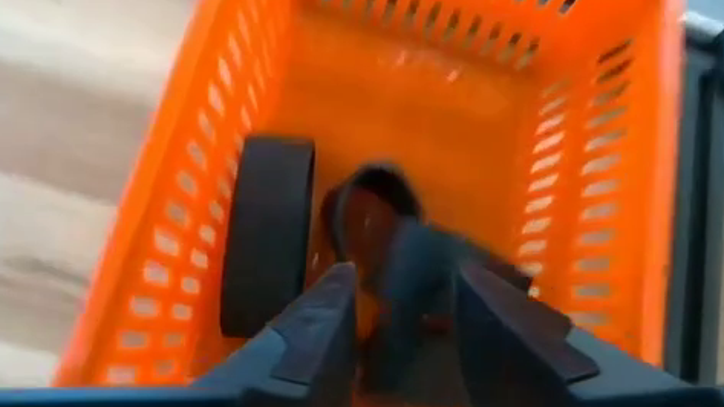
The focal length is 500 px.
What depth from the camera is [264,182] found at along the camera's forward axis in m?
0.137

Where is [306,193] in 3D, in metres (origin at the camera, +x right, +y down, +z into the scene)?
(-0.015, -0.003, 0.139)

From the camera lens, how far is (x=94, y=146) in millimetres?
149

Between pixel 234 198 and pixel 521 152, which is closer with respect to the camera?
pixel 234 198

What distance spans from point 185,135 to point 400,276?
2.29 inches

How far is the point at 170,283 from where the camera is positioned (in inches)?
4.32

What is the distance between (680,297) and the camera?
0.502ft

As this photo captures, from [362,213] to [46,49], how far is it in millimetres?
111

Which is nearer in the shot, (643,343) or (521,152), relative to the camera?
(643,343)

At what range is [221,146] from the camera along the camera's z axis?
125 mm

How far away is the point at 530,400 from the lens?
0.067 m

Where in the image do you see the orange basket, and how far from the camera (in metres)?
(323, 121), 0.160 metres

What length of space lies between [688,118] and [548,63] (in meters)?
0.052

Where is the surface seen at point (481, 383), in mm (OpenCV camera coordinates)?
(21, 31, 86)

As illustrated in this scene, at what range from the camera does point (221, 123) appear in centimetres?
12.2

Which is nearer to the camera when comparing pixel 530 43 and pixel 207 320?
pixel 207 320

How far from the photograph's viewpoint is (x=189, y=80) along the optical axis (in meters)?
0.101

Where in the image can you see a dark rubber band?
(394,184)

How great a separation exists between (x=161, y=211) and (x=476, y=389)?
0.070 meters
